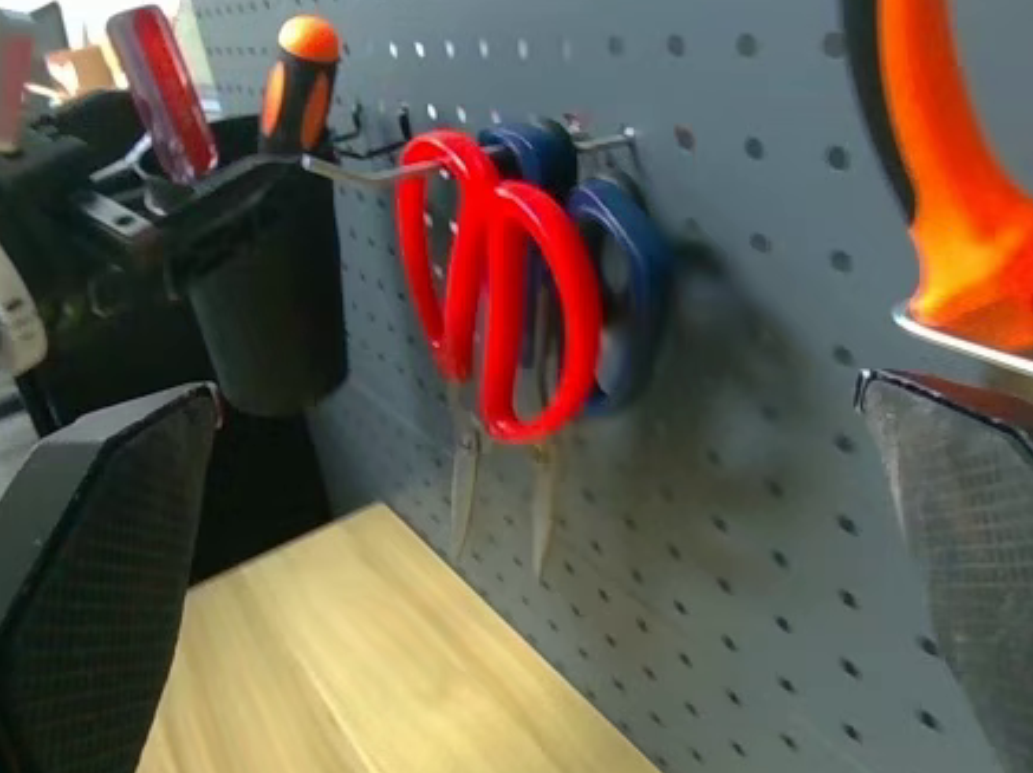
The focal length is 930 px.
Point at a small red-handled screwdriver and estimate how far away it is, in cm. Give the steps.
Position in the image: (301, 83)
Endpoints: (286, 152), (313, 17)
Apparent size = sqrt((313 - 286)^2 + (152 - 17)^2) = 138 px
Actual size: about 5.0 cm
Depth = focal length * actual size / apparent size = 930 * 5.0 / 138 = 33.7 cm
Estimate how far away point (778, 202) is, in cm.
21.9
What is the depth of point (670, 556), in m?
0.32
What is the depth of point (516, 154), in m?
0.24
